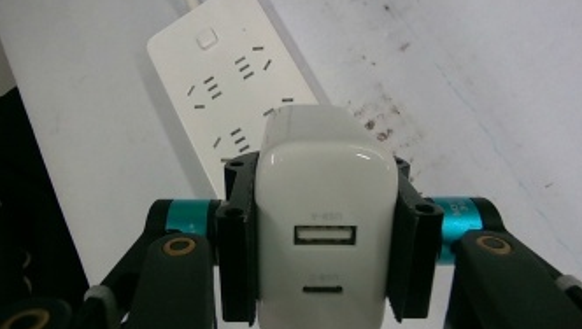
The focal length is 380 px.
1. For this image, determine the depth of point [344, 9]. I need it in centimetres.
27.5 centimetres
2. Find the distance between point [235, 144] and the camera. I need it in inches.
9.7 inches
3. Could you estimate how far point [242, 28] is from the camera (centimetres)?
25.7 centimetres
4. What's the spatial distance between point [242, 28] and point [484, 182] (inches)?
7.3 inches
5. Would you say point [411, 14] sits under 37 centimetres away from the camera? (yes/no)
yes
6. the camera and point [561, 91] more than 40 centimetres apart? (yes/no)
no
